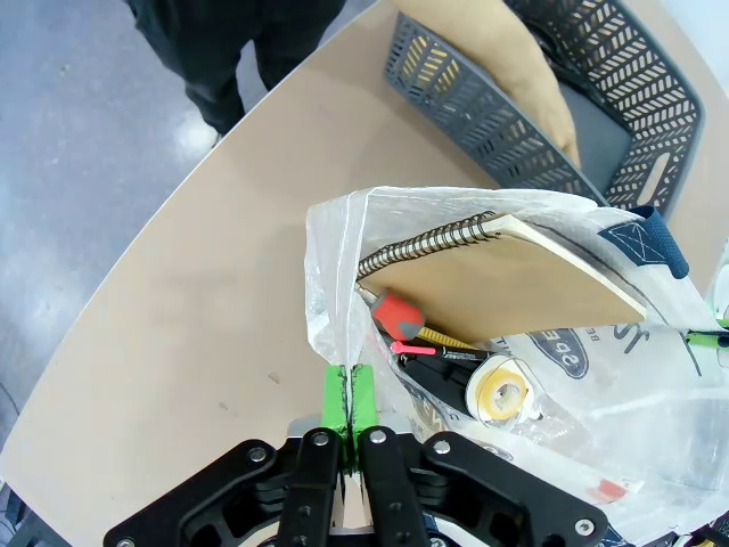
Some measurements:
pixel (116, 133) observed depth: 117 centimeters
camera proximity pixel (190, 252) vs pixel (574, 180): pixel (574, 180)
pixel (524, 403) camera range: 36 centimeters
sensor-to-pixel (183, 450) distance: 37 centimeters
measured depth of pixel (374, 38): 38 centimeters
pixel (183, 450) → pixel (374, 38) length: 47 centimeters
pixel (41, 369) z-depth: 116 centimeters
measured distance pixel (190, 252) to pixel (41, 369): 134 centimeters
